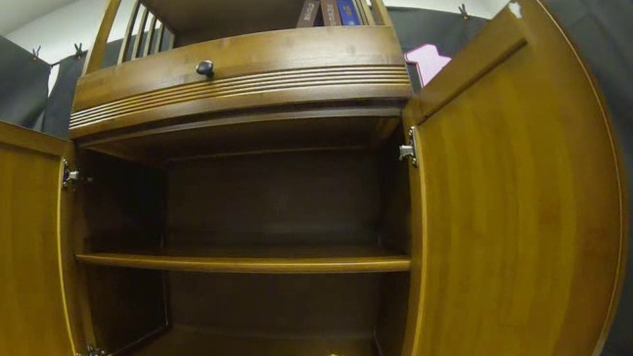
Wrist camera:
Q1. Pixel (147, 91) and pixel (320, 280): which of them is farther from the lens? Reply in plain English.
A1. Farther: pixel (320, 280)

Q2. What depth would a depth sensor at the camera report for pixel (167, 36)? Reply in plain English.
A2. 540 mm from the camera.

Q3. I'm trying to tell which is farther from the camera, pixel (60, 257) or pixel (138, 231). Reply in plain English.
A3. Pixel (138, 231) is more distant.

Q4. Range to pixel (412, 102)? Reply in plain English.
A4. Depth: 228 mm.

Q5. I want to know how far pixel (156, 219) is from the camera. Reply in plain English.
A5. Estimated at 446 mm.

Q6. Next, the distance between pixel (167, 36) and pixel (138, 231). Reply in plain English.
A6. Approximately 458 mm.

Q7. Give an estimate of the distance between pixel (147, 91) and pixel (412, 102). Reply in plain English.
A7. The distance is about 226 mm.

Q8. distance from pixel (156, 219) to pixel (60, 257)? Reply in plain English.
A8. The distance is about 214 mm.

